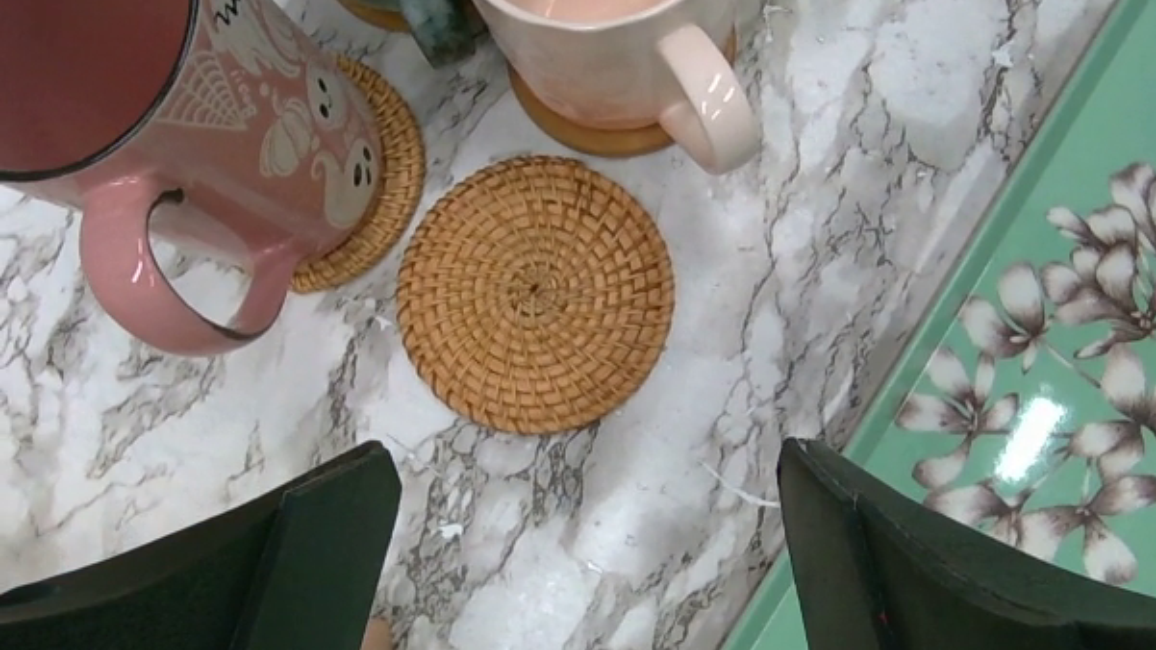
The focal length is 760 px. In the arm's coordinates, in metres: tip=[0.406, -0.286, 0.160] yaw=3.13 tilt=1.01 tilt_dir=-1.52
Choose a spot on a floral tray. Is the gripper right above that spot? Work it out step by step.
Floral tray: at (1053, 410)
Spot straight below the gripper: (639, 462)
Gap right in the picture ≈ 0.151 m
Gap up in the picture ≈ 0.018 m
Picture right, in the arm's axes = (cos(yaw), sin(yaw)) = (cos(3.13), sin(3.13)) = (-1.000, 0.012)
Picture up, in the arm's axes = (-sin(yaw), cos(yaw)) = (-0.012, -1.000)
Move = gap right × picture right + gap up × picture up = 0.151 × (-1.000, 0.012) + 0.018 × (-0.012, -1.000) = (-0.151, -0.016) m
New position = tip + move = (0.406, -0.286) + (-0.151, -0.016) = (0.255, -0.302) m
Distance to move = √((-0.151)² + (-0.016)²) = 0.152 m
Lined up (within 0.02 m)? 0.152 ≥ 0.02, so no
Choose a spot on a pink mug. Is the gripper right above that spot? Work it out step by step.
Pink mug: at (168, 108)
Spot straight below the gripper: (639, 462)
Gap right in the picture ≈ -0.104 m
Gap up in the picture ≈ 0.085 m
Picture right, in the arm's axes = (cos(yaw), sin(yaw)) = (cos(3.13), sin(3.13)) = (-1.000, 0.012)
Picture up, in the arm's axes = (-sin(yaw), cos(yaw)) = (-0.012, -1.000)
Move = gap right × picture right + gap up × picture up = -0.104 × (-1.000, 0.012) + 0.085 × (-0.012, -1.000) = (0.103, -0.086) m
New position = tip + move = (0.406, -0.286) + (0.103, -0.086) = (0.509, -0.372) m
Distance to move = √(0.103² + (-0.086)²) = 0.134 m
Lined up (within 0.02 m)? 0.134 ≥ 0.02, so no
